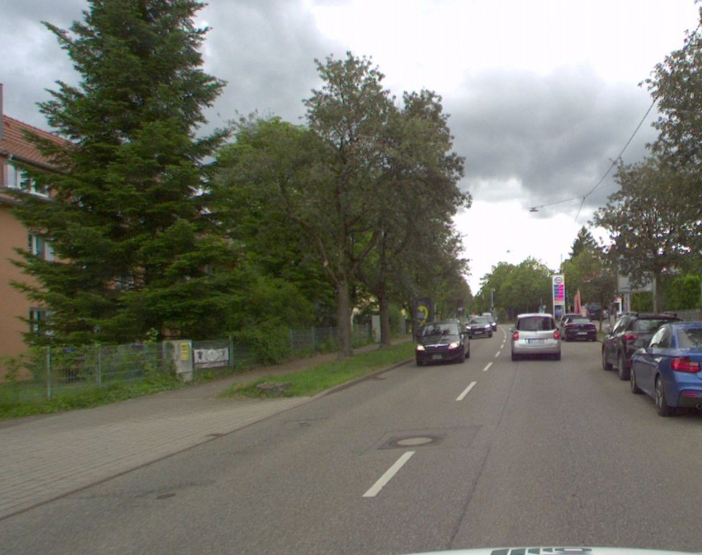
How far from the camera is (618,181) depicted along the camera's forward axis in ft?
70.5

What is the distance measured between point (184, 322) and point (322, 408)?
9.24 metres

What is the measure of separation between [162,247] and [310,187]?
692 cm

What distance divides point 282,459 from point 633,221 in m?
16.6

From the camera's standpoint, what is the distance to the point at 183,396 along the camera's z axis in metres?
15.8

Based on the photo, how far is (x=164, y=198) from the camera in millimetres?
21798

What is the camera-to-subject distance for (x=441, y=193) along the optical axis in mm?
23278

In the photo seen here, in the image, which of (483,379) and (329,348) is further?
(329,348)

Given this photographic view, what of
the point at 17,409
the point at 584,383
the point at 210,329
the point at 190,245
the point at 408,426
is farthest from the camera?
the point at 210,329

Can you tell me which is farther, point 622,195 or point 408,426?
point 622,195

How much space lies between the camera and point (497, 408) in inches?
388

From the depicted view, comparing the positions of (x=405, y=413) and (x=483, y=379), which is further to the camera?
(x=483, y=379)

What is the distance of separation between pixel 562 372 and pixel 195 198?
12.6 m

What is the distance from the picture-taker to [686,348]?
26.2 feet

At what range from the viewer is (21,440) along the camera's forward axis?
442 inches

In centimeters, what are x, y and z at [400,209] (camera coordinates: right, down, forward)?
(185, -227, 2189)

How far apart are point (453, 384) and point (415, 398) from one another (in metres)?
2.25

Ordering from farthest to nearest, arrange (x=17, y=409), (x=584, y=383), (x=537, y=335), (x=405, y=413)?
(x=537, y=335)
(x=17, y=409)
(x=584, y=383)
(x=405, y=413)

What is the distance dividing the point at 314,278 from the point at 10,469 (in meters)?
27.5

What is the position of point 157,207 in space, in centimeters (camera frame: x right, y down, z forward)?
(-527, -200, 2118)

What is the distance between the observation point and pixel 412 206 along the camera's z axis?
74.5 ft

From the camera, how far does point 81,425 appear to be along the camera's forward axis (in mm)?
12507

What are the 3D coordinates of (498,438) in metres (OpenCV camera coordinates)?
(1.80, 1.94, 7.41)
